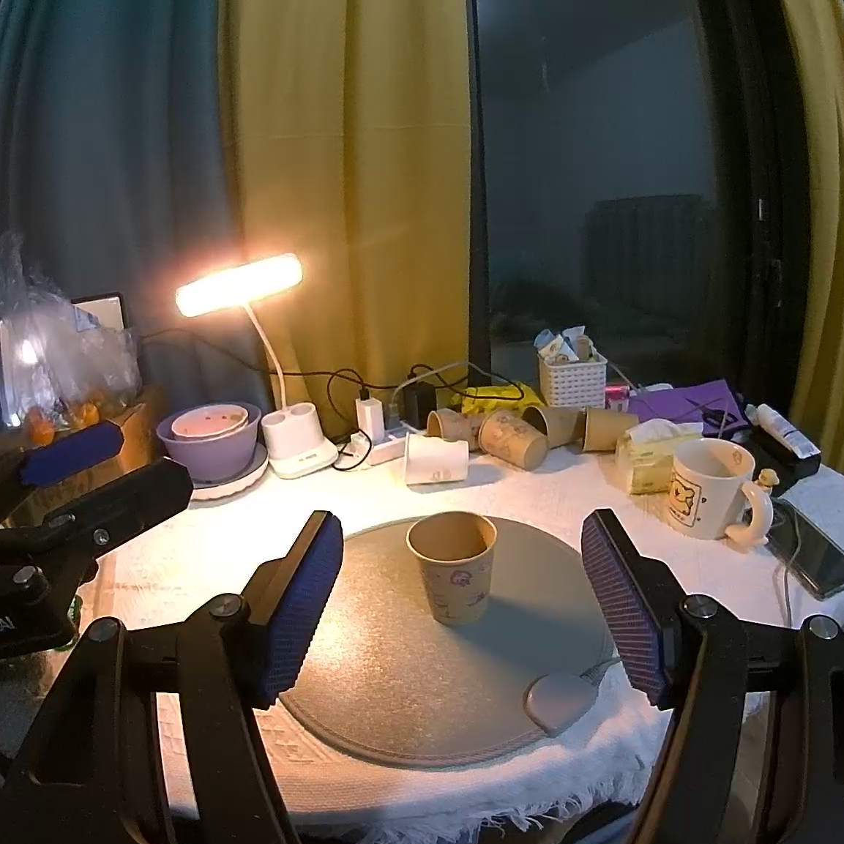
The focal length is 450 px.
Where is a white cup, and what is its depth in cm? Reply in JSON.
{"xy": [435, 460], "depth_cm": 58.2}
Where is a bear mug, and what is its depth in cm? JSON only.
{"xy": [714, 490], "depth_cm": 41.3}
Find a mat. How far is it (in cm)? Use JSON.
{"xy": [395, 687], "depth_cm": 29.3}
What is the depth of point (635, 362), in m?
1.121
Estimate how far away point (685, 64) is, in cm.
91.2
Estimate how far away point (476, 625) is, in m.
0.356
